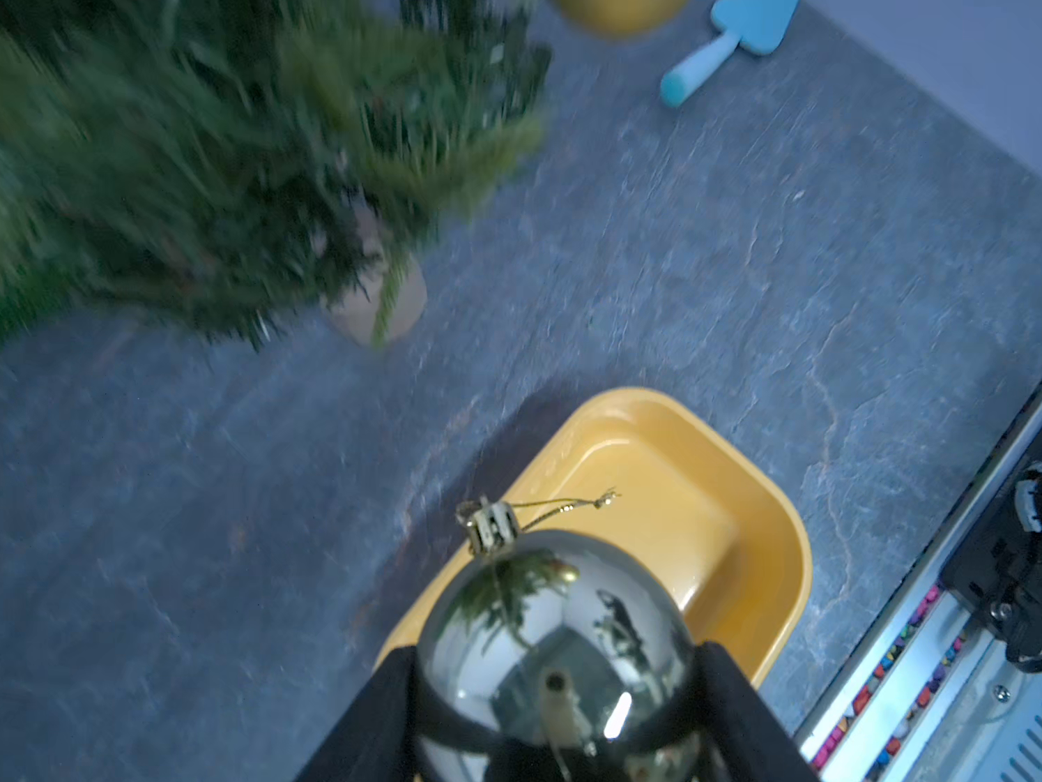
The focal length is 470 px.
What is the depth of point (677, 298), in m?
0.384
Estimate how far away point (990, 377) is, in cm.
38.0
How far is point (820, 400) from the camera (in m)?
0.367
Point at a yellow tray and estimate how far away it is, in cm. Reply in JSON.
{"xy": [699, 514], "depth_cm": 33.5}
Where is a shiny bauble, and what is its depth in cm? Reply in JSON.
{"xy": [555, 715], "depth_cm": 7.1}
